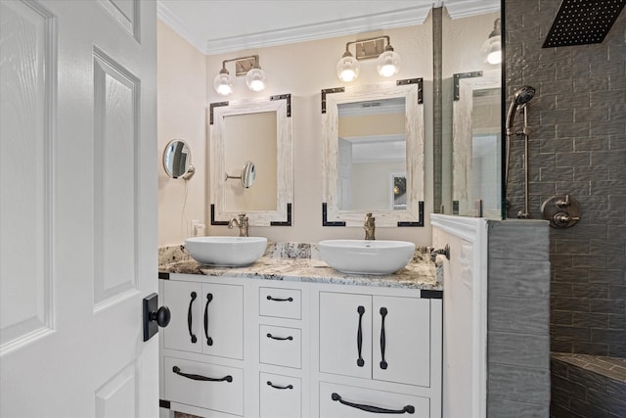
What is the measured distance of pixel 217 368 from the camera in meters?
1.75

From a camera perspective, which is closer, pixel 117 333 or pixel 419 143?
pixel 117 333

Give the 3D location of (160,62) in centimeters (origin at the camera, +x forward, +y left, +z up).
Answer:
(201, 94, 90)

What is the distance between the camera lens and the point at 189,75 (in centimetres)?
227

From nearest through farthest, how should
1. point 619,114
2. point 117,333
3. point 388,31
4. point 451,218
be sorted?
point 117,333
point 451,218
point 619,114
point 388,31

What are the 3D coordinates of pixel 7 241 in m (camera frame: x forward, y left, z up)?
(0.44, 0.42, -0.04)

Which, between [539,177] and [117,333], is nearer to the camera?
[117,333]

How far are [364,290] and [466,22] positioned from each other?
1.17 meters

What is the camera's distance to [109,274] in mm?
661

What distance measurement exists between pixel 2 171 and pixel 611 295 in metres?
2.37

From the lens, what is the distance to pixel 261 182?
2.34 meters

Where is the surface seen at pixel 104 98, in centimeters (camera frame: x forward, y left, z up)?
(65, 42, 22)

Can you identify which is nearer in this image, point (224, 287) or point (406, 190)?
point (224, 287)

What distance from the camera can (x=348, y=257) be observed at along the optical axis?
1.59 meters

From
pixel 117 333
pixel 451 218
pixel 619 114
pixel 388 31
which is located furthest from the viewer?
pixel 388 31

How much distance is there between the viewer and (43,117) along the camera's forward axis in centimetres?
50

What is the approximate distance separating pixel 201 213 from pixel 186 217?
163 mm

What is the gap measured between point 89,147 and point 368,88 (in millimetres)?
1832

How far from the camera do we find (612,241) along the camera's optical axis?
1.68 m

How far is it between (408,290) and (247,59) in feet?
6.24

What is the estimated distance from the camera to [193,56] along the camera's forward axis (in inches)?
90.9

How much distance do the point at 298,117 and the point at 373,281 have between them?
1261 mm

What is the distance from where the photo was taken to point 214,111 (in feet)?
7.96
